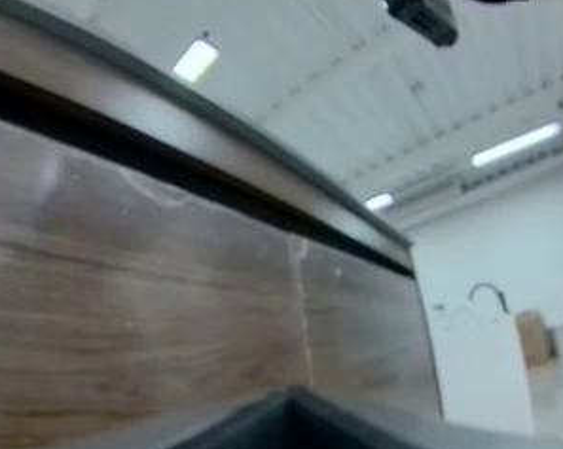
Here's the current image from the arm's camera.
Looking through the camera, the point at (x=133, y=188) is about 149 mm away.
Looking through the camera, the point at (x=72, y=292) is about 106 mm away.
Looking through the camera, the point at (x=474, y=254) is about 3794 mm away.
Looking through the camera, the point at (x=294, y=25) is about 2028 mm away.
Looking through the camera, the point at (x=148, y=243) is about 145 mm away.
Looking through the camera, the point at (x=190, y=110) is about 205 mm away.
